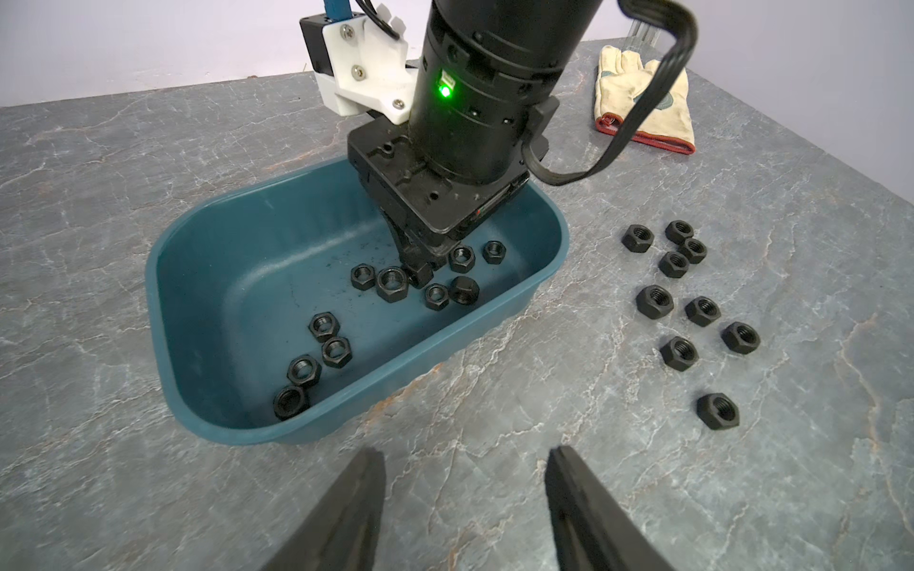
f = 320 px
**In this image, how far are the gripper's fingertips from the nuts at (703, 312), in centimetres? Tell me briefly.**
roughly 26.2 cm

**What forward distance along the gripper's axis separates the fingertips from the storage box at (358, 398), in centimetres? Tell me briefly.**
Close to 5.8 cm.

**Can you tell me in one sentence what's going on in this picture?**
A black robotic gripper reaches into a blue-green plastic bin of dark hex nuts on a grey marbled surface, with more nuts scattered beside the bin and a pair of gloves in the background.

**Is the storage box at (358, 398) found on the right side of the jaws from the camera's view? (yes/no)**
no

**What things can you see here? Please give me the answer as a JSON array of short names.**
["blue-green plastic bin", "dark hex nuts", "black robotic gripper", "black cable", "pair of work gloves", "clear glass-like object", "gripper fingers at the bottom edge", "grey marbled surface"]

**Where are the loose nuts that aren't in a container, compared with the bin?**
They are lying on the grey surface to the right of the bin.

